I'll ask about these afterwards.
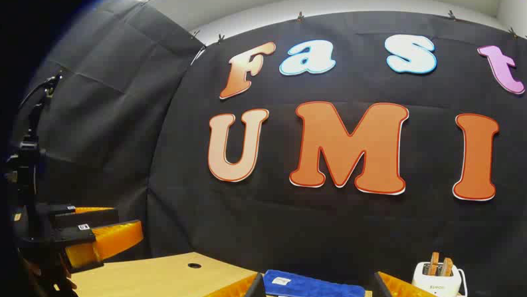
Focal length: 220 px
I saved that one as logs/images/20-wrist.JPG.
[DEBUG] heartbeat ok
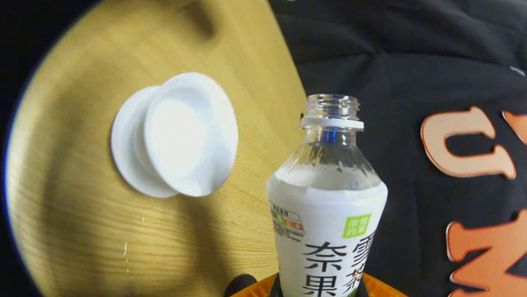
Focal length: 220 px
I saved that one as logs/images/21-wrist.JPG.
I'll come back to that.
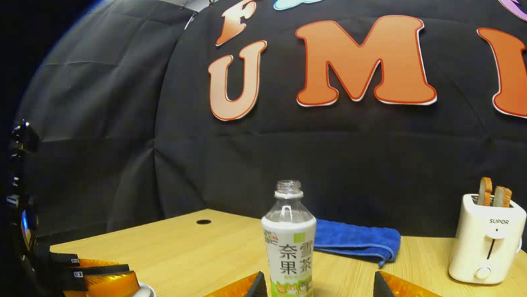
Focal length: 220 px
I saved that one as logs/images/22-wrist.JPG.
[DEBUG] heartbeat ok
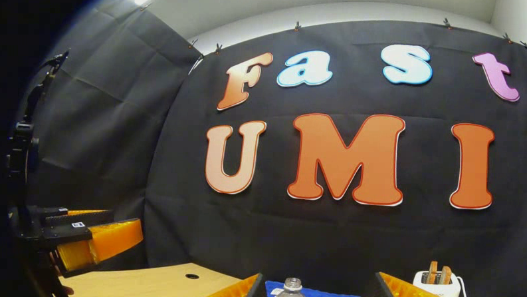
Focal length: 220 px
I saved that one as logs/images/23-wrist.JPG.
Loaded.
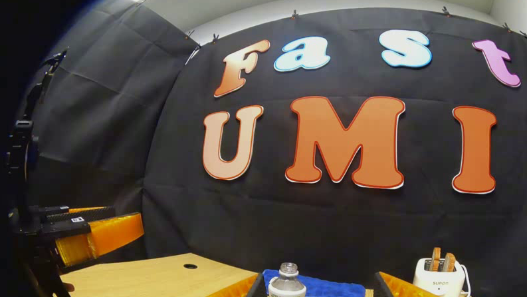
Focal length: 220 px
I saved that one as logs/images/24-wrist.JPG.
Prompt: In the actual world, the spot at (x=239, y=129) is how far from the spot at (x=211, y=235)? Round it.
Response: approx. 46cm

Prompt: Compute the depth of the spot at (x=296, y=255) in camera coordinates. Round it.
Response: approx. 55cm

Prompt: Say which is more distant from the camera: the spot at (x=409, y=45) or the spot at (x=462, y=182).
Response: the spot at (x=409, y=45)

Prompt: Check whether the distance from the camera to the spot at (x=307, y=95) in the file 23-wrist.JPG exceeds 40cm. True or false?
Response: true

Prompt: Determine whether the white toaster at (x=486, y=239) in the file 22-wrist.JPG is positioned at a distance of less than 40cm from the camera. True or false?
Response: true

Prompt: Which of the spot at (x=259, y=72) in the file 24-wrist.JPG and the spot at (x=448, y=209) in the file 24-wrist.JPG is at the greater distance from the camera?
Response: the spot at (x=259, y=72) in the file 24-wrist.JPG

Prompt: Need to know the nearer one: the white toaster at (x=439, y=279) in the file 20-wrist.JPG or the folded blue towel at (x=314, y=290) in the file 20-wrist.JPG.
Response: the white toaster

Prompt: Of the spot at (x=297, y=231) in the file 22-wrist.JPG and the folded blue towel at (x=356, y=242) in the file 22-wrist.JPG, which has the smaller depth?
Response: the spot at (x=297, y=231) in the file 22-wrist.JPG

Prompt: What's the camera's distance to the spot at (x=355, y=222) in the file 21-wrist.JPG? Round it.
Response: approx. 7cm

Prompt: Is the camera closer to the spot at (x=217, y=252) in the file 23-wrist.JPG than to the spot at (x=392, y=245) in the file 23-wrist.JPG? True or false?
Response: false

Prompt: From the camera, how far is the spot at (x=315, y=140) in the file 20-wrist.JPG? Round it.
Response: approx. 64cm

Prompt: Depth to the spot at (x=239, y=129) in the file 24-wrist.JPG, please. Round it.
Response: approx. 81cm

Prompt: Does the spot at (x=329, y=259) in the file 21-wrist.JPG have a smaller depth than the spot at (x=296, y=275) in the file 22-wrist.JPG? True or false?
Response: true

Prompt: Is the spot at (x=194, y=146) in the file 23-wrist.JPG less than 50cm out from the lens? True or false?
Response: false

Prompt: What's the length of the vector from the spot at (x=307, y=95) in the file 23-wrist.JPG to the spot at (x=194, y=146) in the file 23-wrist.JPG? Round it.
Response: approx. 55cm

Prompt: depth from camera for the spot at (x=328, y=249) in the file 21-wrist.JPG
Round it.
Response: approx. 7cm

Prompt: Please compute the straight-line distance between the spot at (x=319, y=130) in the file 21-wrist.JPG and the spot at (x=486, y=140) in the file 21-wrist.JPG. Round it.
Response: approx. 74cm

